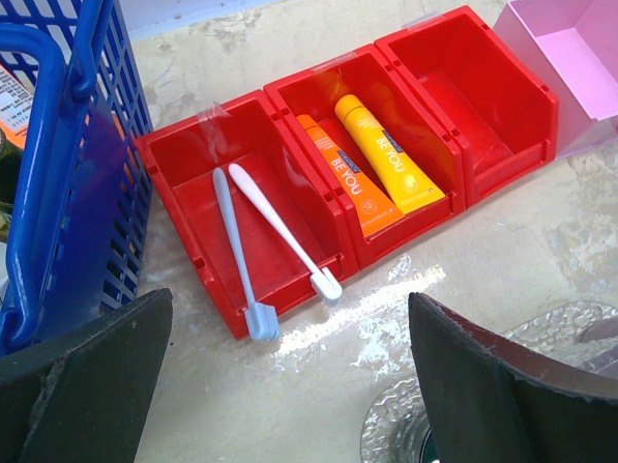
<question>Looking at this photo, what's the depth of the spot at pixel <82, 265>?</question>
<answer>233 mm</answer>
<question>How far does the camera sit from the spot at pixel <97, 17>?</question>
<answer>219 mm</answer>
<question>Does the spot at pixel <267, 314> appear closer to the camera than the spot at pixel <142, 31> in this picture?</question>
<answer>Yes</answer>
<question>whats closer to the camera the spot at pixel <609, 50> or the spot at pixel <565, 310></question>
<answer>The spot at pixel <565, 310></answer>
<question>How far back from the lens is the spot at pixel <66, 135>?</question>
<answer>186 mm</answer>
